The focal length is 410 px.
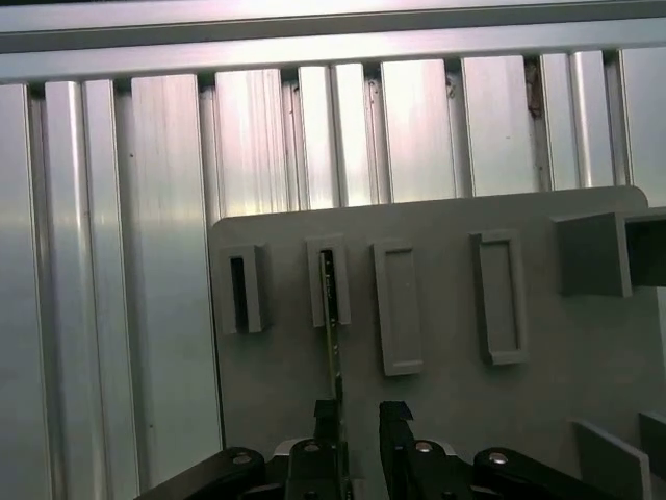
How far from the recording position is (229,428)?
18.7 cm

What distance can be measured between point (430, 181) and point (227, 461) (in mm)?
148

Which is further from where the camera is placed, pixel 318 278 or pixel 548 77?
pixel 548 77

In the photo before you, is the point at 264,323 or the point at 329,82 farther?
the point at 329,82

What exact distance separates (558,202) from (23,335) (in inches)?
10.13

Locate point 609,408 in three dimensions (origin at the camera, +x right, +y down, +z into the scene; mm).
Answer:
(130, 71, 190)

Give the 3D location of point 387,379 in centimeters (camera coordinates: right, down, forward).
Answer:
(2.6, 5.6, 18.7)

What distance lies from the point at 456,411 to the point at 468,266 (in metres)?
0.07

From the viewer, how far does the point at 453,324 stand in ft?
0.62

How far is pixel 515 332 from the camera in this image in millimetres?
181

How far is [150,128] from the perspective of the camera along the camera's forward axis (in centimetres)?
19.5

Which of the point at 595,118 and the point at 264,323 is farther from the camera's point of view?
the point at 595,118

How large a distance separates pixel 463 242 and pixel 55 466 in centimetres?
21.5

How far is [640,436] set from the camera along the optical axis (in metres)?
0.19

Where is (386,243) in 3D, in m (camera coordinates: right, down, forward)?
(0.024, -0.006, 0.180)

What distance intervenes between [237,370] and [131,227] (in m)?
0.08

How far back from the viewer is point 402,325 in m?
0.18

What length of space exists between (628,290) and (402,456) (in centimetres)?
10.9

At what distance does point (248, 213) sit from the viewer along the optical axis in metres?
0.19

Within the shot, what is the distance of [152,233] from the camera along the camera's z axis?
0.19m

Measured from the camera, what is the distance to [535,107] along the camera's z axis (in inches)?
8.02
